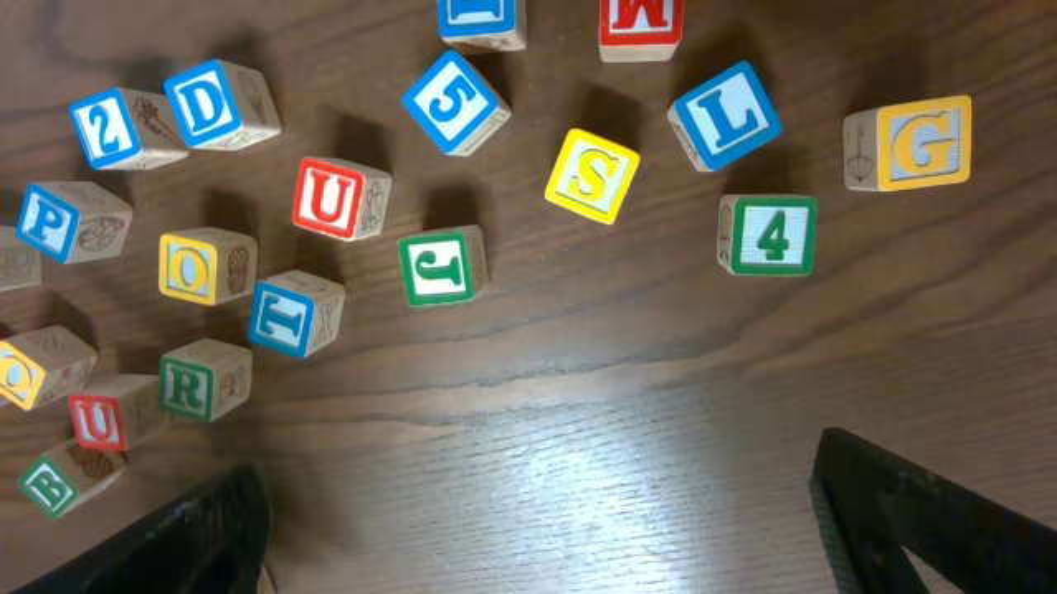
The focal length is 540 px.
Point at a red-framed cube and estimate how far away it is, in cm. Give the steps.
Position in the image: (342, 188)
Edges: (296, 190), (385, 209)
Apparent size = sqrt((385 - 296)^2 + (209 - 190)^2) = 91 px
Actual size: about 3.9 cm
Depth = focal length * actual size / apparent size = 540 * 3.9 / 91 = 23.1 cm
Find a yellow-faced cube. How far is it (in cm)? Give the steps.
Position in the image: (597, 165)
Edges: (577, 211), (606, 141)
Apparent size = sqrt((606 - 577)^2 + (211 - 141)^2) = 76 px
Actual size: about 2.9 cm
Depth = focal length * actual size / apparent size = 540 * 2.9 / 76 = 20.6 cm
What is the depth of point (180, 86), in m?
0.230
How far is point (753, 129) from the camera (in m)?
0.196
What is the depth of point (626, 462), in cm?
26.6
